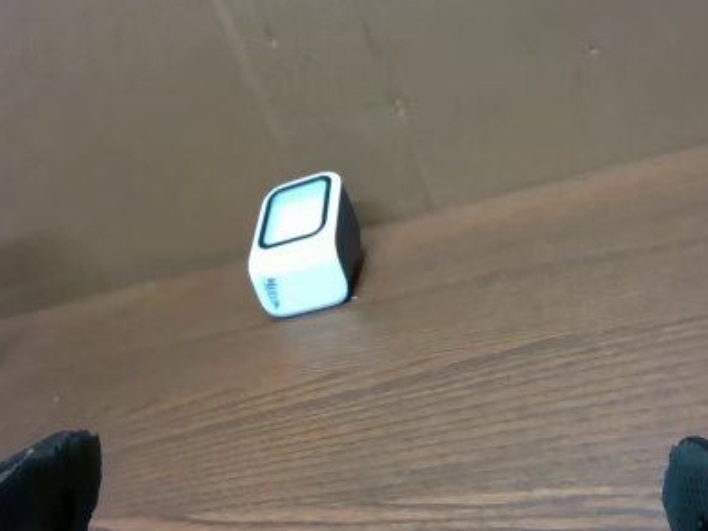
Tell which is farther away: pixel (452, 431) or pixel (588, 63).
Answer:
pixel (588, 63)
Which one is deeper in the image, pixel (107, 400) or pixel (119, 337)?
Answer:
pixel (119, 337)
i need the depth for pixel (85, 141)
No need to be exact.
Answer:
73 cm
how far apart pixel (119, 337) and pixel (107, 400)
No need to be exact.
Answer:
13 cm
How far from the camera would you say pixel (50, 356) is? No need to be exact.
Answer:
72 cm
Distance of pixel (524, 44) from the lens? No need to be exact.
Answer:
53 cm
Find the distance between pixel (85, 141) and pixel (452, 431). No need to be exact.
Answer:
59 cm
